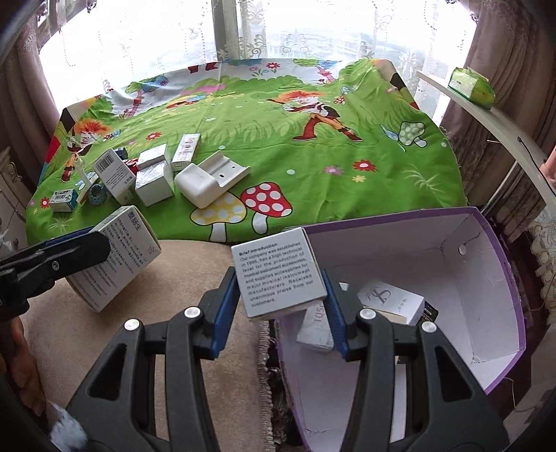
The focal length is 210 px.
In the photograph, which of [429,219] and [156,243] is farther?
[429,219]

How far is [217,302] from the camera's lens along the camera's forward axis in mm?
84

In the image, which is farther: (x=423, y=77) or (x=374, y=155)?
(x=423, y=77)

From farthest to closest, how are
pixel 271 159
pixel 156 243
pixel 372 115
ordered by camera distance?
pixel 372 115 → pixel 271 159 → pixel 156 243

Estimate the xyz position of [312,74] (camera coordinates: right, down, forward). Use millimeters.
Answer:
(92, -422, 535)

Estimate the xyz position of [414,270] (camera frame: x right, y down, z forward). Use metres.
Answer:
(0.212, 0.087, 0.286)

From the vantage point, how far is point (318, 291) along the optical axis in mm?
97

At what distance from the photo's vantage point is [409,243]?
270 millimetres

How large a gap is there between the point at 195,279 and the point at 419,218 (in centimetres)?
25.0

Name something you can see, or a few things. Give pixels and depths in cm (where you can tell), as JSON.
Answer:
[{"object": "white plastic holder", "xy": [209, 179], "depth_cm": 22.9}, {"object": "purple box", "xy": [487, 296]}, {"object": "white shelf", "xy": [493, 125]}, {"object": "cabinet", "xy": [10, 188]}, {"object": "green packet", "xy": [471, 85]}, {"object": "green cartoon cloth", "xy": [278, 139], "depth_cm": 31.9}]

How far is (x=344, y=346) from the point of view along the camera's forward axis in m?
0.07

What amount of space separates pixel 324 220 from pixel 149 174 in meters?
0.22

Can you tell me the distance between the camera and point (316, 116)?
1.231ft

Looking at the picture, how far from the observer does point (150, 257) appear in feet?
0.39

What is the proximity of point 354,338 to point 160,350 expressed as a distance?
7.6cm

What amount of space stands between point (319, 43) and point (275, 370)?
809 mm

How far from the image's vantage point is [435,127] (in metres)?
0.28

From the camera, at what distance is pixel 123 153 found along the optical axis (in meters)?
0.30
